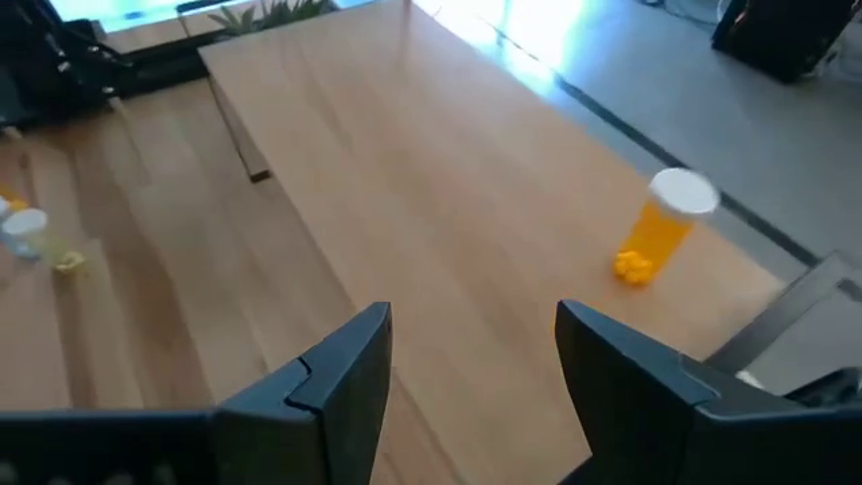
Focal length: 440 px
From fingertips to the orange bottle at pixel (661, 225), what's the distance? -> 12.2 centimeters
